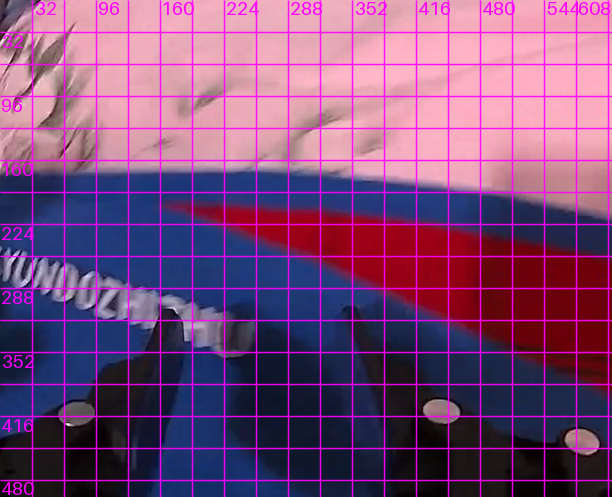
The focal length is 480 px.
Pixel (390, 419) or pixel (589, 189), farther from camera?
pixel (589, 189)
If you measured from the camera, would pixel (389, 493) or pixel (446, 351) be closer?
pixel (389, 493)
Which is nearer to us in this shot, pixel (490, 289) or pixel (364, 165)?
pixel (490, 289)
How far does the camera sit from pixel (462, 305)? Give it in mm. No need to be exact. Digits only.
133
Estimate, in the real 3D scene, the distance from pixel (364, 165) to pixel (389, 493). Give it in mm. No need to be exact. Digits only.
112
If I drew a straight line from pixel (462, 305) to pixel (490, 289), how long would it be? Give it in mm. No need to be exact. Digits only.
9
